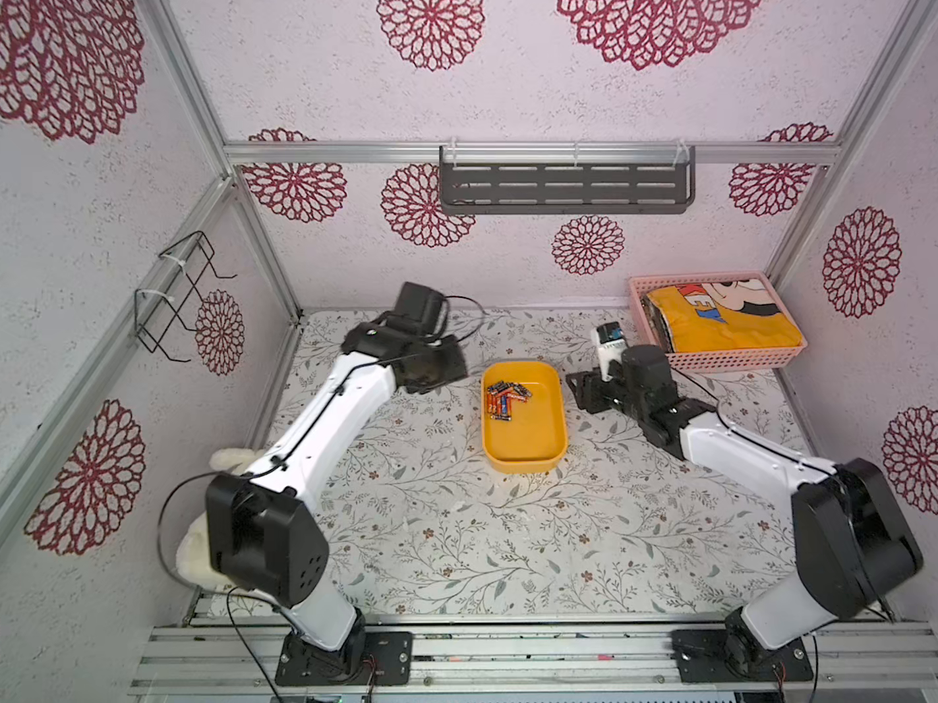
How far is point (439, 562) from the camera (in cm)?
85.3
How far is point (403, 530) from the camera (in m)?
0.887
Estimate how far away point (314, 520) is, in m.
0.456
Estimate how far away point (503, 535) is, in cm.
88.7
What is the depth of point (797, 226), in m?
1.081
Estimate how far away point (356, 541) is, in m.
0.876
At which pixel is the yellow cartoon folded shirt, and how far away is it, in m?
(717, 316), 1.122 m
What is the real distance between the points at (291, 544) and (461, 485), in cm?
53.3
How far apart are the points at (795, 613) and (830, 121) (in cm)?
88.0
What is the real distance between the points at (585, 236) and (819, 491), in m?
0.790
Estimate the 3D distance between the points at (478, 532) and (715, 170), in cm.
86.1
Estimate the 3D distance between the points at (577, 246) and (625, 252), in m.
0.120
